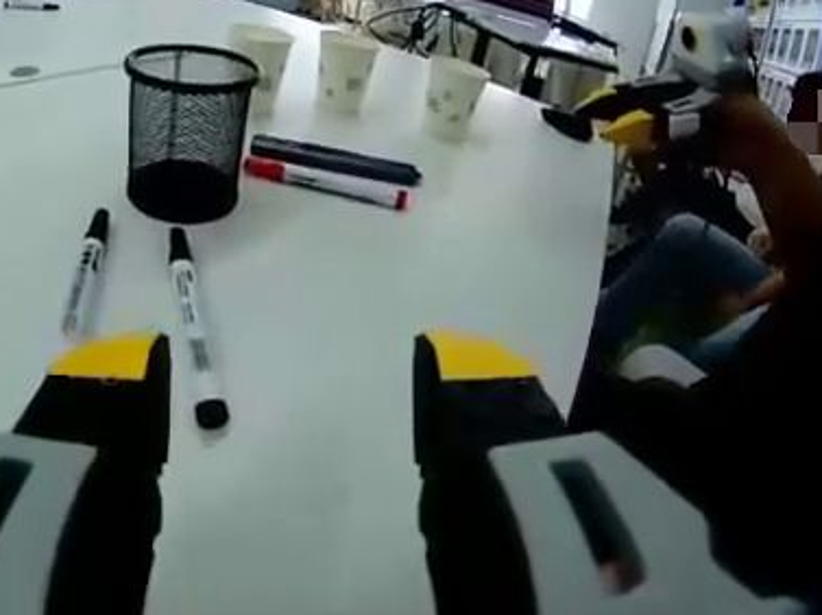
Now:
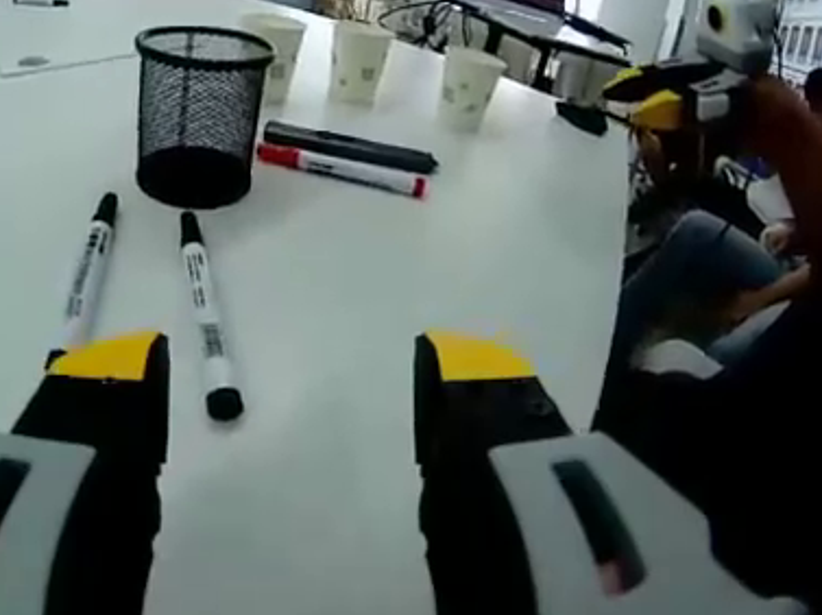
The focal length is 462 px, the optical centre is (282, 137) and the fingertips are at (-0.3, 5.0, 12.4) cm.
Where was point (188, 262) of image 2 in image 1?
[177, 279]
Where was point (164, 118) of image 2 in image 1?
[154, 137]
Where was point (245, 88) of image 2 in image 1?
[231, 108]
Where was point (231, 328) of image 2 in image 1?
[218, 342]
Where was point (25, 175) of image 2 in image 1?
[19, 189]
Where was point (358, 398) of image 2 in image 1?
[346, 409]
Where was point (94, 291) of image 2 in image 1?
[89, 307]
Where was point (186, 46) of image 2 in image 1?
[174, 68]
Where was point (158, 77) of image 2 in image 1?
[146, 99]
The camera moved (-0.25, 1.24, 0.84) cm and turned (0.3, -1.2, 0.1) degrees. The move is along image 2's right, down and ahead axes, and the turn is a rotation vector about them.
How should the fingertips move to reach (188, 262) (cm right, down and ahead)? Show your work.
Match in image 1: (177, 279)
Lens distortion: too large to triangulate
Depth ≈ 22.5 cm
Right of the camera ≈ -4.8 cm
Down from the camera ≈ 6.4 cm
From the fingertips = (right, down, depth) - fingertips = (-4.8, 6.4, 22.5) - (-0.3, 5.0, 12.4) = (-4.5, 1.4, 10.1) cm
Would the fingertips close on that exact spot? no
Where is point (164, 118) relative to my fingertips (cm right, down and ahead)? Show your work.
Match in image 1: (154, 137)
Lens distortion: small
With the camera's turn undone = (154, 137) rotated by (-0.3, 1.2, -0.1) degrees = (164, 140)
Parallax in y = 140 - 118 = 22 px
Pixels from centre = 140 - 137 = 3 px
Depth = (focal length * move down - pixels from centre * move ahead) / parallax = (462 * 1.24 - 3 * 0.84) / 22 = (572.88 - 2.52) / 22 = 570.36 / 22 = 25.9 cm
Right of the camera ≈ -6.8 cm
Down from the camera ≈ -1.1 cm
From the fingertips = (right, down, depth) - fingertips = (-6.8, -1.1, 25.9) - (-0.3, 5.0, 12.4) = (-6.5, -6.1, 13.5) cm
Would the fingertips close on that exact spot? no
